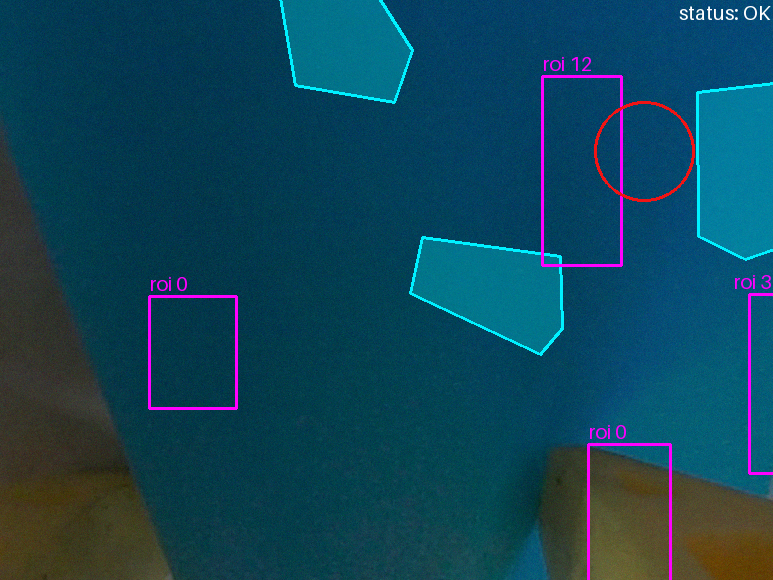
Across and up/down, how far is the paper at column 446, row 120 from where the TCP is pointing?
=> Right by 0.9 cm / up by 4.6 cm
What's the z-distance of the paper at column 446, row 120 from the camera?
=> ~6.5 cm
